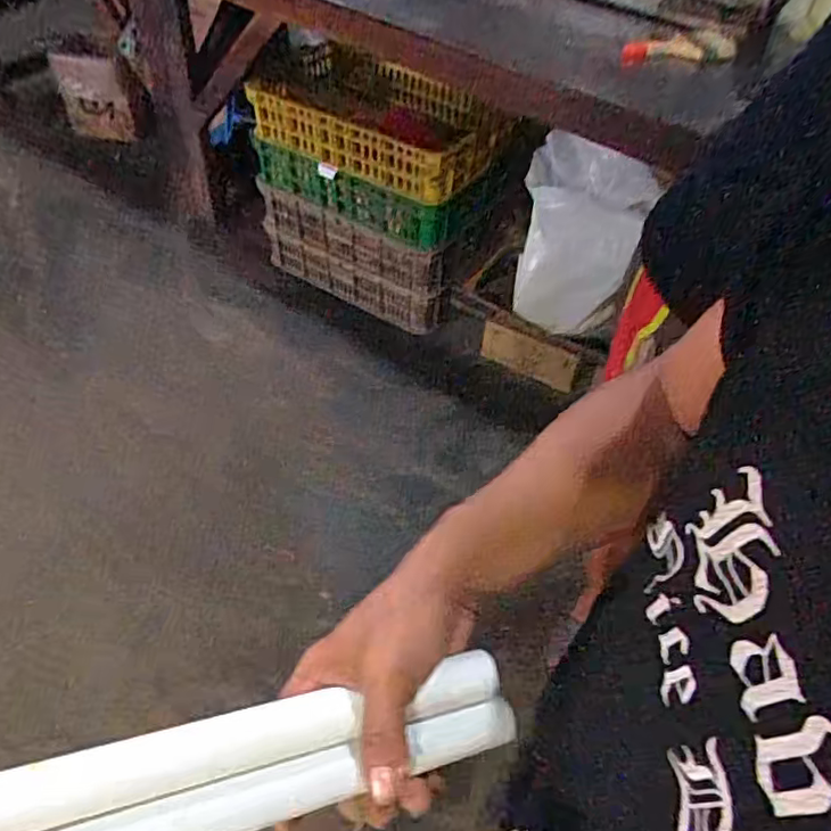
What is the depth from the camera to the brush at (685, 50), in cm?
126.1
